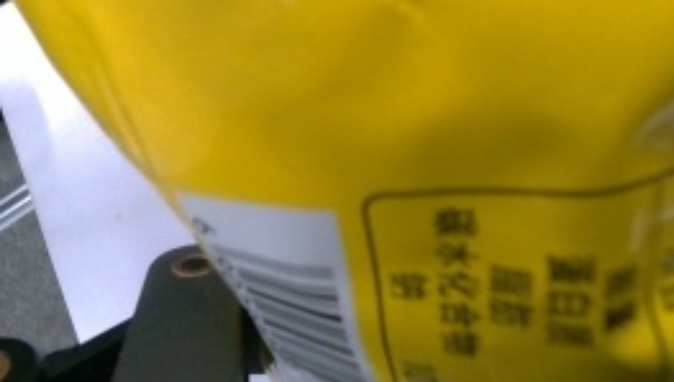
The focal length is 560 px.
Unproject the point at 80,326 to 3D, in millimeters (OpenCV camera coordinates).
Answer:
(-101, 53, 222)

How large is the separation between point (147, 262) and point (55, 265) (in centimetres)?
4.9

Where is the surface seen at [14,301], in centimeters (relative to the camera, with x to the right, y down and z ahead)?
(-68.1, 23.1, 117.8)

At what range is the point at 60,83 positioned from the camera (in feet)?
1.022

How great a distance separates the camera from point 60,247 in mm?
248

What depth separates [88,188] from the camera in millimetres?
262

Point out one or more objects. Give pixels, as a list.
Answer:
- bag [508, 98]

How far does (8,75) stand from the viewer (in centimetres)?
33.0

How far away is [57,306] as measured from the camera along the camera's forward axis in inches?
44.76

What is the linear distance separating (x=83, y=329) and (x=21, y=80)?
180 mm

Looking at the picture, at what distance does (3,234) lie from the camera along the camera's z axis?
4.215ft

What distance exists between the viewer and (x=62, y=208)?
0.852 ft

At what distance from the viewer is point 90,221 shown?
25.0cm
